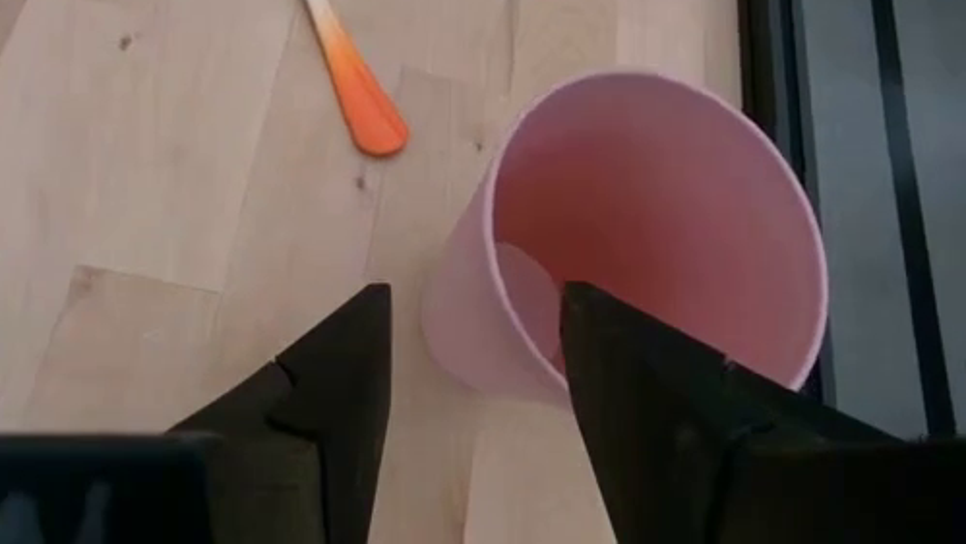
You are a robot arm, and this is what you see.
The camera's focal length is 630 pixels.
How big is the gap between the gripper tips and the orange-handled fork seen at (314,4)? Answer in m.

0.18 meters.

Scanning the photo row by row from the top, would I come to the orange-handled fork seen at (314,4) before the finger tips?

Yes.

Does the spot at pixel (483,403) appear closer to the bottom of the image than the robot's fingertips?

Yes.

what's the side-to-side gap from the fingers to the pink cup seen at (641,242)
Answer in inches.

2 inches to the right.

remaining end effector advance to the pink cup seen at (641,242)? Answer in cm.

7 centimeters.

